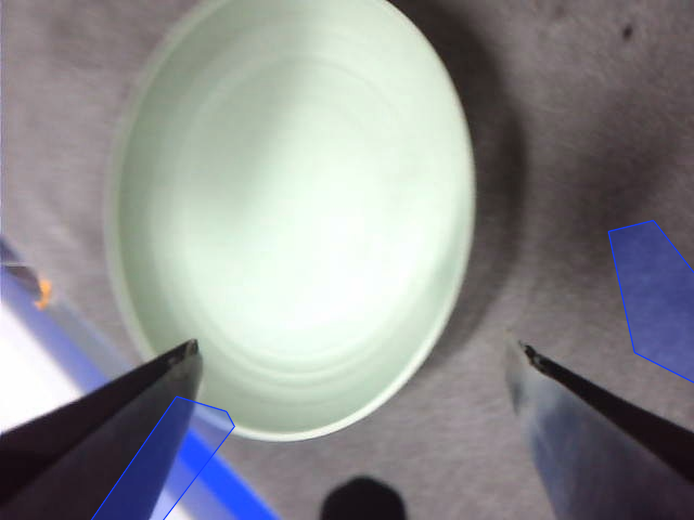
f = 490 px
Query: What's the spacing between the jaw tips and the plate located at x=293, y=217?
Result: Around 10.8cm.
